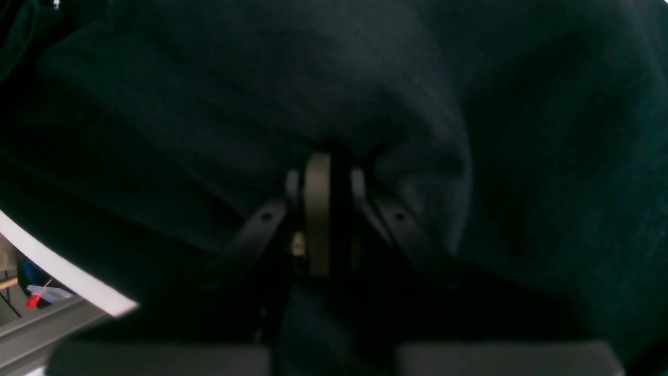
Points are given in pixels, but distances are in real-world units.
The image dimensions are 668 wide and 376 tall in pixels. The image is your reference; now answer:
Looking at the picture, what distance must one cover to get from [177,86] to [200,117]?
0.056 feet

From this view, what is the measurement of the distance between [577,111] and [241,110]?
0.130 m

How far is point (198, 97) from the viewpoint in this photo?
0.121 meters

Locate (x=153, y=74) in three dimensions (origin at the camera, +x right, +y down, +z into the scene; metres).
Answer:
(-0.077, -0.049, 0.122)

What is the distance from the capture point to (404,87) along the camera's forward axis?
4.17 inches

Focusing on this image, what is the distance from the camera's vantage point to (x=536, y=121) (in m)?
0.108

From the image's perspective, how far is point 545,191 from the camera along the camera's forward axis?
4.29 inches

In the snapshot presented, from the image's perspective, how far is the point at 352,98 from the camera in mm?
108

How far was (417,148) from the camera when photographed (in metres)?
0.109

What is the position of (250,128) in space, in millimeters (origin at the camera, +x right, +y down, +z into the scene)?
(-35, -25, 120)

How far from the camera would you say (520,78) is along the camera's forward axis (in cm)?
10.8

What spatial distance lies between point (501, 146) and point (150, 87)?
0.146m

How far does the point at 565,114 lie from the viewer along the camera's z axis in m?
0.106

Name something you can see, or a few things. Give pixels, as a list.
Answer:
- T-shirt [365,104]
